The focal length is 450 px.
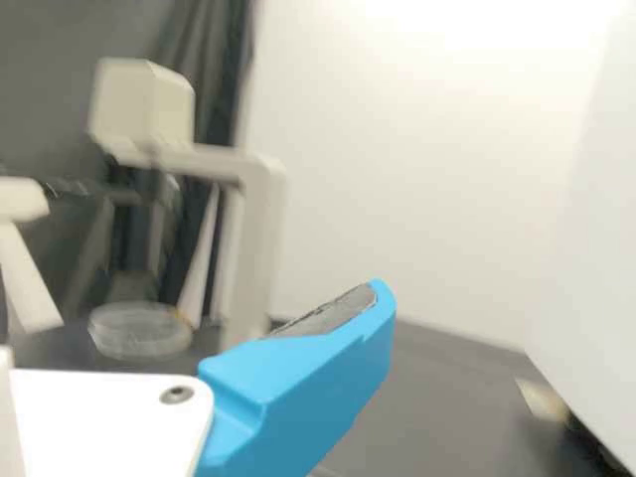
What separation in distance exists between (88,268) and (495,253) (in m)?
0.84

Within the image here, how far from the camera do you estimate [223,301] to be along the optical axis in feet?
3.97

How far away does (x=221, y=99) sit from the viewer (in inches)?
44.20

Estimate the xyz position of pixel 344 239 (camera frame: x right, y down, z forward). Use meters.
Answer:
(0.062, 0.005, 1.050)

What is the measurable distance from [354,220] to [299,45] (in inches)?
17.15

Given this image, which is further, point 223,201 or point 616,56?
point 223,201

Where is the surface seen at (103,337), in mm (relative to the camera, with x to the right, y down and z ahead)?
(-204, 95, 429)

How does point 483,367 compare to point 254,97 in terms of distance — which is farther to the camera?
point 254,97

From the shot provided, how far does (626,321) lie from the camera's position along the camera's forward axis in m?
0.36

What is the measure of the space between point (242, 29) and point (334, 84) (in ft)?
0.89

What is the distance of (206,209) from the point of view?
1.14 meters

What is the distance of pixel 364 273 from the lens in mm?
1037

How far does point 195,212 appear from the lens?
3.716ft

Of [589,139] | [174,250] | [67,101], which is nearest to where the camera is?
[589,139]

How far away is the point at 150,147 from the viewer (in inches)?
15.21

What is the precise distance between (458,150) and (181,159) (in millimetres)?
705

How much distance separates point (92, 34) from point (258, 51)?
39.5 centimetres

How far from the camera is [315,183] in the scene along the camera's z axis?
1.07 metres

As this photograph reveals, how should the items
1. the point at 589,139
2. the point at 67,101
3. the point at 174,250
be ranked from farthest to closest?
the point at 174,250 → the point at 67,101 → the point at 589,139

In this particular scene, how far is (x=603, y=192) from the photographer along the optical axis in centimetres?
44.2

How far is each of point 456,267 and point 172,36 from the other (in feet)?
2.62

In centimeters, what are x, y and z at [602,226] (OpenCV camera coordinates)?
(27.4, -1.1, 43.3)

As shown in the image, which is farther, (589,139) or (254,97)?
(254,97)
